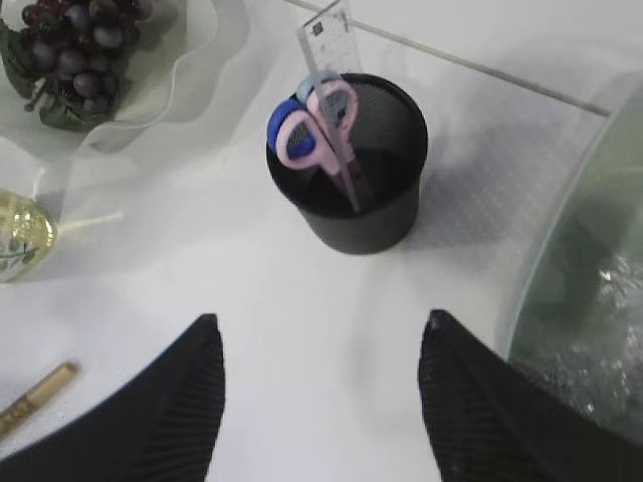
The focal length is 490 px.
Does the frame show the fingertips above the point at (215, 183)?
No.

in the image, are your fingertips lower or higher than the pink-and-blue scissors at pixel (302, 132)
In the image, the fingertips appear lower than the pink-and-blue scissors at pixel (302, 132).

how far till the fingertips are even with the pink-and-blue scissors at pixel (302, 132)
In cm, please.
14.9 cm ahead.

